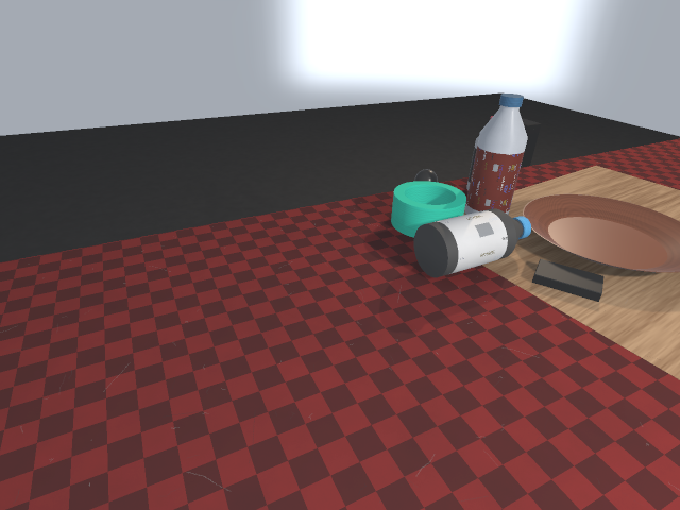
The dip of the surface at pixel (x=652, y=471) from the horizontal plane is 0°.
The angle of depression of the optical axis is 31°.
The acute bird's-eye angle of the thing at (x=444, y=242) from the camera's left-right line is 26°.
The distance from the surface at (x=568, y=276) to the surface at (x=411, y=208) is 8 in.
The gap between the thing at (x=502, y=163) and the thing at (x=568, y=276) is 5 in.
